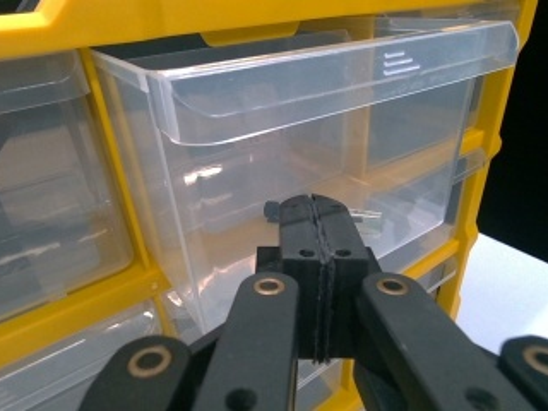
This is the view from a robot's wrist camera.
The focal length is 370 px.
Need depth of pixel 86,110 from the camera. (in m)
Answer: 0.116 m
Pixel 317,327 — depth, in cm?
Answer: 8.5 cm
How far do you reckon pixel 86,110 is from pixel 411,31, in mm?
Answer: 146 mm
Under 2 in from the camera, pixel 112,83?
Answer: No
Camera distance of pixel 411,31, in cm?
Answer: 17.4 cm
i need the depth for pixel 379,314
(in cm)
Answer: 6.6 cm
